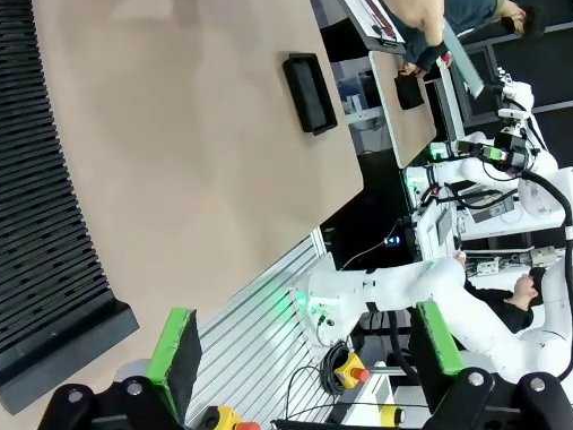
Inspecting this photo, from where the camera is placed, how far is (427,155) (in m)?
2.421

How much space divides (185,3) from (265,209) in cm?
38.8

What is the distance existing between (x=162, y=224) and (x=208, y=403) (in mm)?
406

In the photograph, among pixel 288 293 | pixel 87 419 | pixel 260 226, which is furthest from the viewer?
pixel 288 293

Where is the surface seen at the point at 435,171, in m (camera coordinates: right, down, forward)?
(0.750, -0.217, 1.964)

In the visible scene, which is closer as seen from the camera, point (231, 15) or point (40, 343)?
point (40, 343)

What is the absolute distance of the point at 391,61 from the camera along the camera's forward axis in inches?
81.78

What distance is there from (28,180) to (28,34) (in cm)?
16.5

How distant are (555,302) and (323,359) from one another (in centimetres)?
63.5

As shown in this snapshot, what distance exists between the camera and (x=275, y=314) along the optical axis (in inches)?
37.68

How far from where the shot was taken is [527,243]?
462.5 centimetres

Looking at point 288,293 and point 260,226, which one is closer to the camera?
point 260,226

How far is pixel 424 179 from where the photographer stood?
201.3 centimetres

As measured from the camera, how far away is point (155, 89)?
0.547m

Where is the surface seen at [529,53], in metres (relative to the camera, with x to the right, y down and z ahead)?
(2.701, -1.793, 3.766)

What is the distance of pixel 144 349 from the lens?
0.471 m

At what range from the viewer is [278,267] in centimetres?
99.5

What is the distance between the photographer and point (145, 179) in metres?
0.517

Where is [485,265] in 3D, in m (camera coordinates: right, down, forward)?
(2.458, 0.641, 4.655)

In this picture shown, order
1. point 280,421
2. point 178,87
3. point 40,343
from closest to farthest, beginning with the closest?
point 40,343
point 178,87
point 280,421

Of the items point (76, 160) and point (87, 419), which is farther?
point (76, 160)

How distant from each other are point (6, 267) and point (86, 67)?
0.266 m

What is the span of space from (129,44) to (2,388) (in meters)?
0.455
